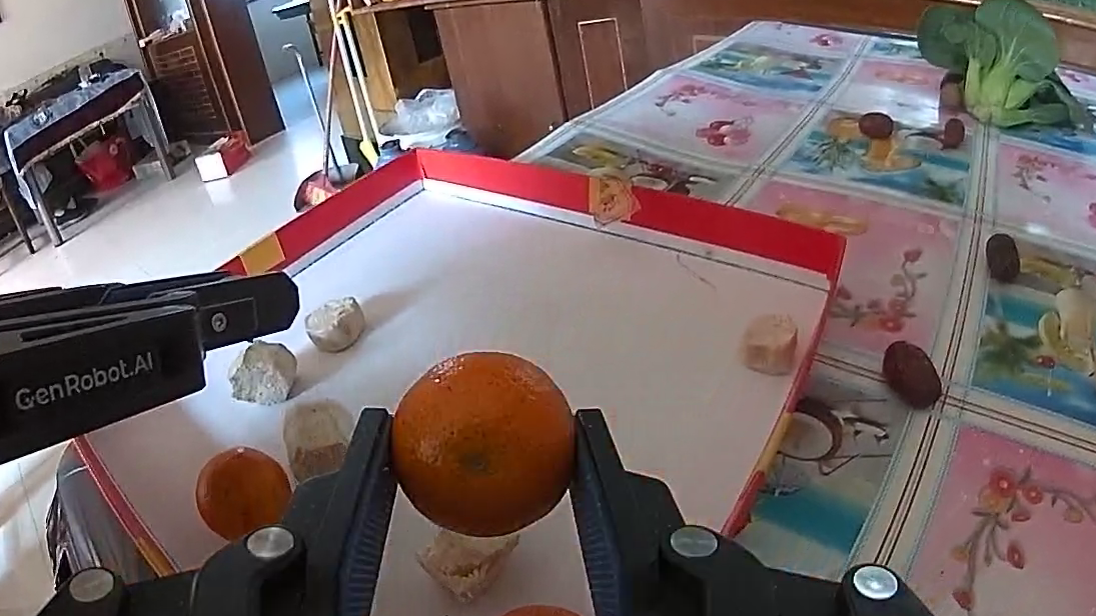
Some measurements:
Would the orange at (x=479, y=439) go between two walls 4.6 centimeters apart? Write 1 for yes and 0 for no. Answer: 1
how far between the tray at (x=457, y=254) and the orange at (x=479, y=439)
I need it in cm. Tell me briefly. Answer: Around 22.2 centimeters.
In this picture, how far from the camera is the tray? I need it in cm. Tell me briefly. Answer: The depth is 32.1 centimeters.
